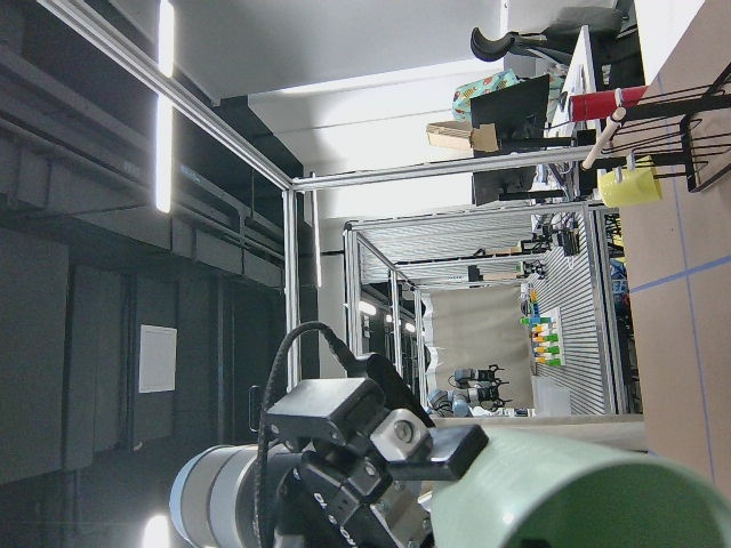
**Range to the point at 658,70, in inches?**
around 41.8 in

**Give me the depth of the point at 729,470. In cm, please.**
around 87.0 cm

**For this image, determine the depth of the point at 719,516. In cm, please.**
around 13.8 cm

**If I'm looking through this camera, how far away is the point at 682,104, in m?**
around 0.713 m

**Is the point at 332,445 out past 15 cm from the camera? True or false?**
true

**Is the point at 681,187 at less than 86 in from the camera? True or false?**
true

